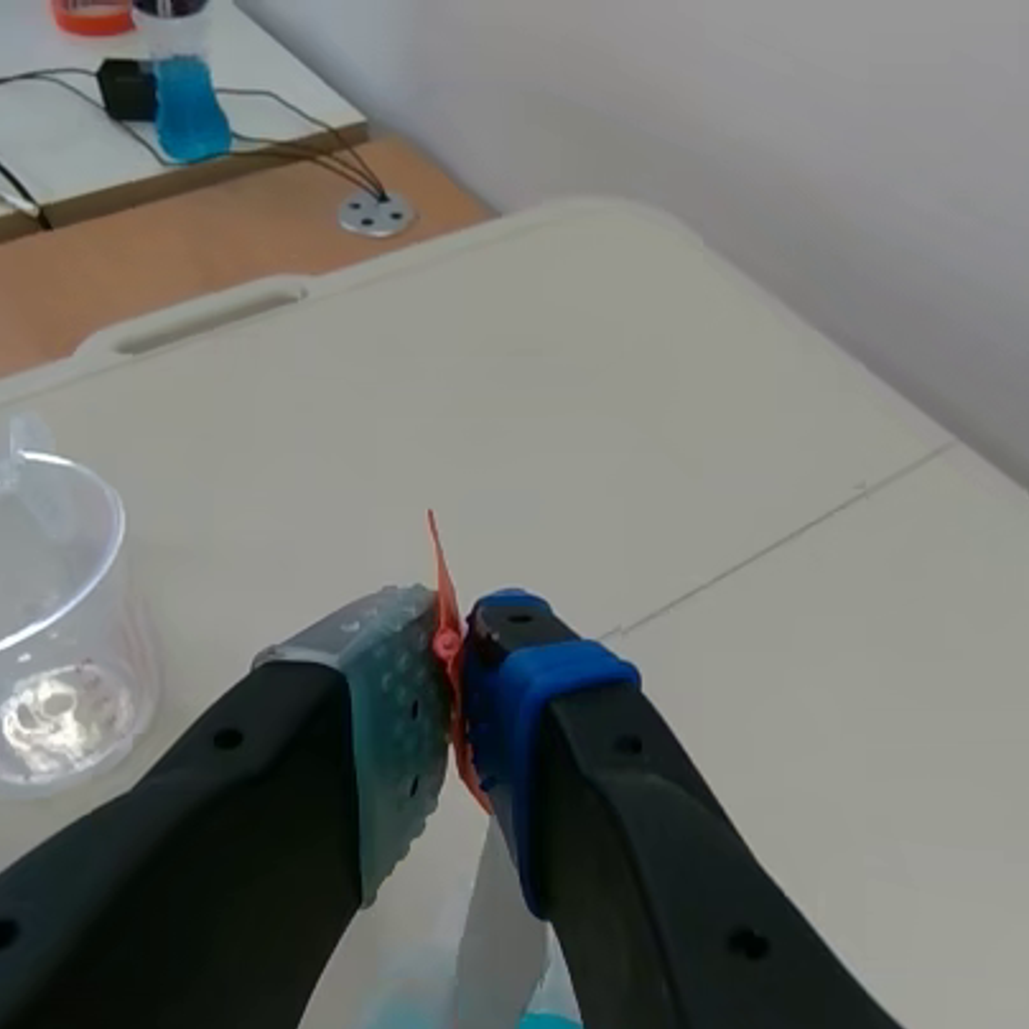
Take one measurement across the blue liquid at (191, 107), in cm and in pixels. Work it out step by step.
Actual size ≈ 6.0 cm
Edges: (156, 114), (218, 102)
Size in the image = √((218 - 156)² + (114 - 102)²) = 63 px
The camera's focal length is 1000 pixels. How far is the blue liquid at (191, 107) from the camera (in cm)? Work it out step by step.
Depth = focal length · actual size / size in the image = 1000 · 6.0 / 63 = 95.2 cm
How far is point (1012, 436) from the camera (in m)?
0.624
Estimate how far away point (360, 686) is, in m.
0.106
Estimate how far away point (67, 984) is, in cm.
6.2
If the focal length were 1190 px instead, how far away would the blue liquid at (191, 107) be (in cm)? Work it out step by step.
Depth = focal length · actual size / size in the image = 1190 · 6.0 / 63 = 113.3 cm
